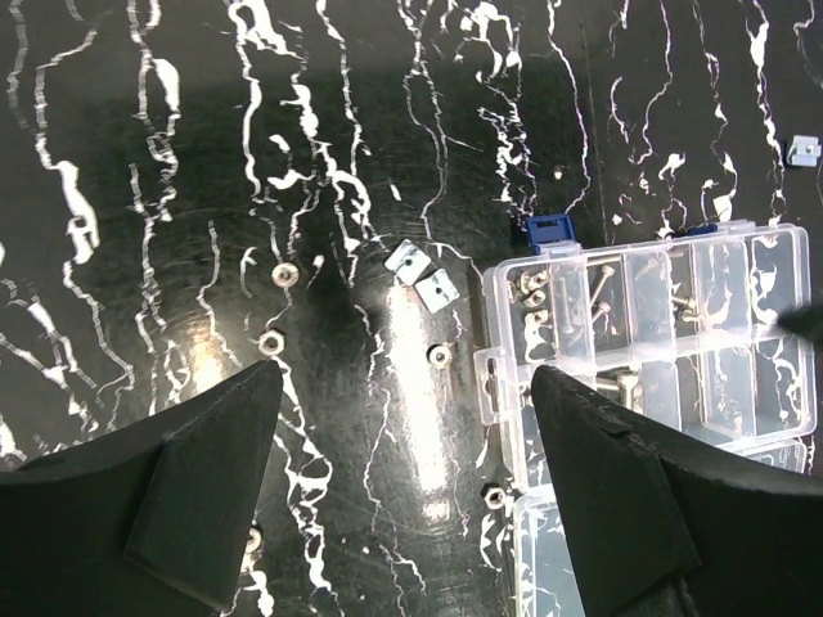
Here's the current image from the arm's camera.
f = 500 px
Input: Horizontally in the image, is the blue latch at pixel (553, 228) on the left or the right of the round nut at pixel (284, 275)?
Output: right
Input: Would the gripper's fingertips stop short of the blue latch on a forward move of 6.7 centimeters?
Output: yep
